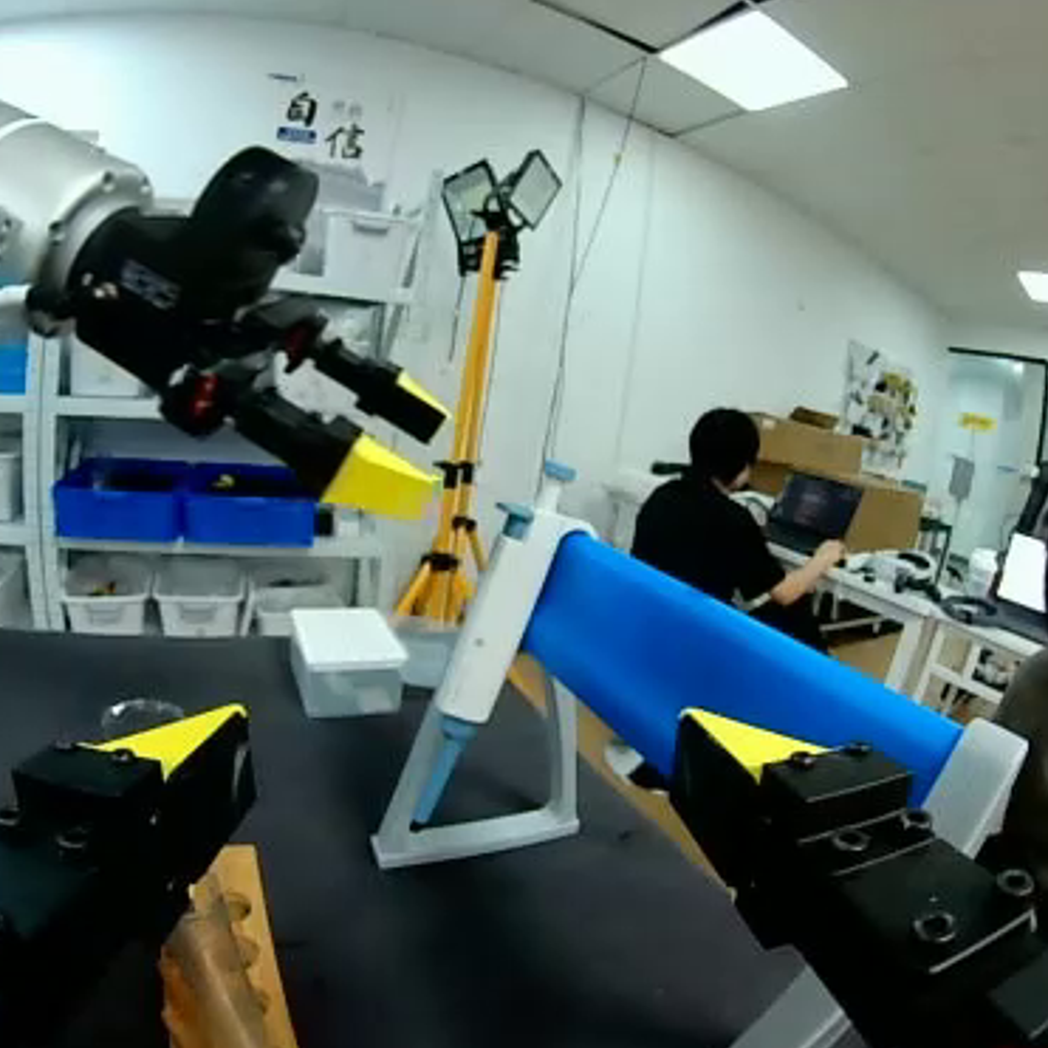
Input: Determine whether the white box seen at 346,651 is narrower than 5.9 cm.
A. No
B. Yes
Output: A
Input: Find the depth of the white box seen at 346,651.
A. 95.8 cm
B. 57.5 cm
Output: B
